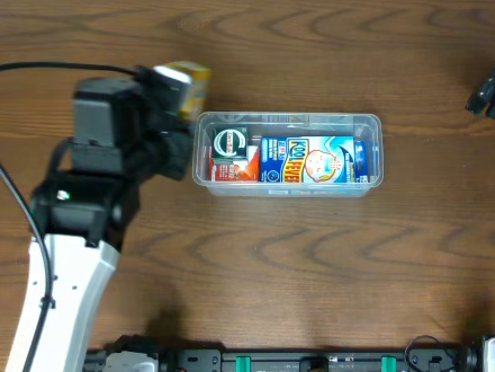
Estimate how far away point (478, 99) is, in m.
0.675
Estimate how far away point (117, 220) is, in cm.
47.1
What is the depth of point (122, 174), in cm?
50.6
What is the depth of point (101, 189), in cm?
46.7
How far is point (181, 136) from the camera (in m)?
0.612
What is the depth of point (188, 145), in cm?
61.5
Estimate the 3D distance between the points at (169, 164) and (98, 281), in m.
0.202
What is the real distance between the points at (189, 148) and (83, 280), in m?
0.221
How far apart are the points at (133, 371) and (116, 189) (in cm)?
28.3
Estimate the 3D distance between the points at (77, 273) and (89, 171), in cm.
11.2
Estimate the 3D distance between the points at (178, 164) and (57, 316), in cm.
24.7
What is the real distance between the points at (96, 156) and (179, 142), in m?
0.130
